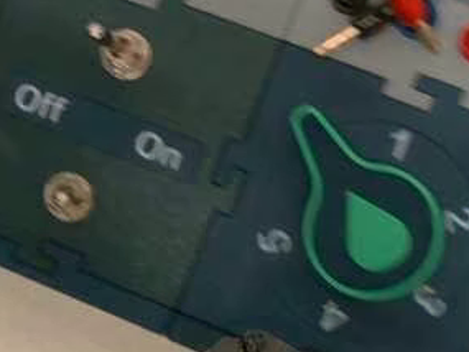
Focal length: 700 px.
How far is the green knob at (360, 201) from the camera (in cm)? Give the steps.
Physical span ≈ 3.9 cm
Edges: (305, 207), (433, 194)
Span in the image = √((433 - 305)² + (207 - 194)²) = 129 px
Distance = focal length · physical span / span in the image = 700 · 3.9 / 129 = 21.2 cm
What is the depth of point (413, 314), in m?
0.235
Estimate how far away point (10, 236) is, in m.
0.253
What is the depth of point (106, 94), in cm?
24.8
